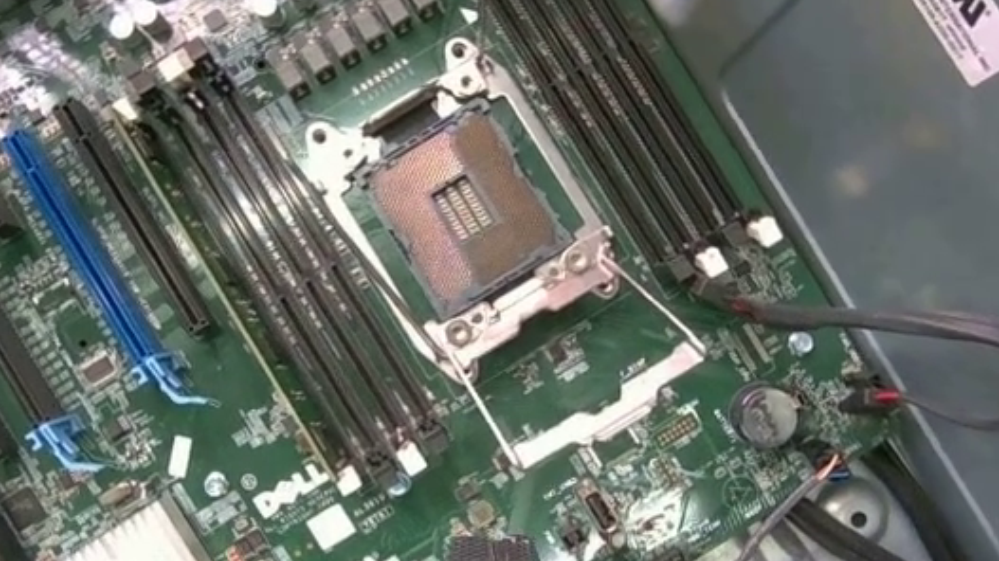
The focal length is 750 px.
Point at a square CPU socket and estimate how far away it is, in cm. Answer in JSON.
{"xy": [469, 218], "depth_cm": 25.4}
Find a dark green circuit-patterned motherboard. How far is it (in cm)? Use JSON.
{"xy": [410, 266], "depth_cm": 25.3}
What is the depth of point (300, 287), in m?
0.252
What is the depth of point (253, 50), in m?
0.256
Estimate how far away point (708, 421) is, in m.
0.255
